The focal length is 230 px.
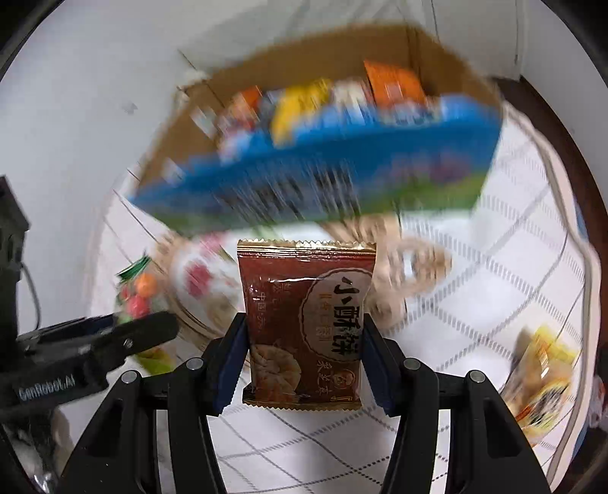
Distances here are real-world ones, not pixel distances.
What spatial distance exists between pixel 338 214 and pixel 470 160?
0.114 meters

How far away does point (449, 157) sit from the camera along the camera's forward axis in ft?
0.363

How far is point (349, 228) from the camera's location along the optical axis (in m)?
0.214

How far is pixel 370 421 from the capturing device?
16.7 cm

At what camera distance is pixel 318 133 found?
111 millimetres

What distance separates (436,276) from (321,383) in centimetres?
13.7

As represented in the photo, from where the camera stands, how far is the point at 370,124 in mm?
102

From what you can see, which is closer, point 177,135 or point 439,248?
point 439,248

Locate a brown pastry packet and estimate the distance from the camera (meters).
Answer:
(306,323), 0.101 meters

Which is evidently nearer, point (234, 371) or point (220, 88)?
point (234, 371)

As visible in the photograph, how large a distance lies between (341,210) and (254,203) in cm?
7.0

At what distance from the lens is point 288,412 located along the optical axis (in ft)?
0.640

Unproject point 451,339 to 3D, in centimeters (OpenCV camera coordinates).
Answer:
(12.5, 7.0, 15.9)

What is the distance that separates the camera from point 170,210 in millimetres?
194

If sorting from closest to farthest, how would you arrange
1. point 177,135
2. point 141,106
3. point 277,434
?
point 277,434 < point 177,135 < point 141,106

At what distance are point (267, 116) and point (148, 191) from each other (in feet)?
0.615

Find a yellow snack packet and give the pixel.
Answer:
(543,376)

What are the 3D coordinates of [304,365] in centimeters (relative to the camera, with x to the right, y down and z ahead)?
(0.2, 5.1, 10.2)

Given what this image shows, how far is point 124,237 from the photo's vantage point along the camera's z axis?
32.7cm
